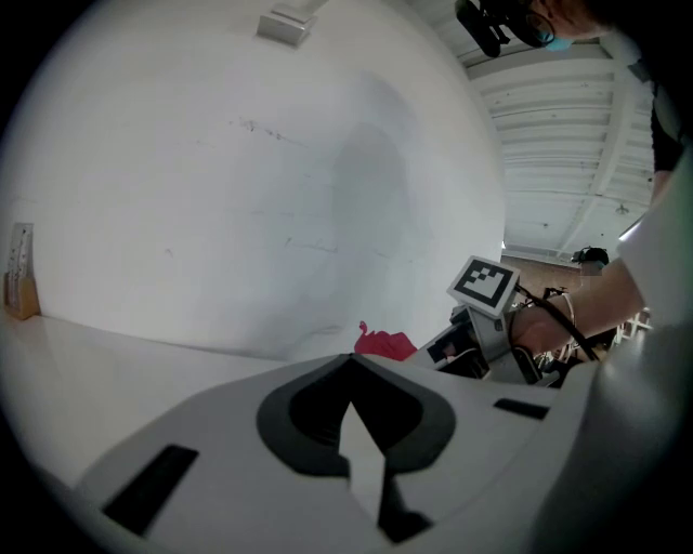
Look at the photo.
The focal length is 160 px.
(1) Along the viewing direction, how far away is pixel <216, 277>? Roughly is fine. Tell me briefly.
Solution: 0.18 m, roughly.
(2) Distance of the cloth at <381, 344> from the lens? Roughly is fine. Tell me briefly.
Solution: Estimated at 0.24 m.
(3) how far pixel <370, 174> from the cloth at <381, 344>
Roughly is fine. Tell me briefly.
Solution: Best guess: 0.30 m.
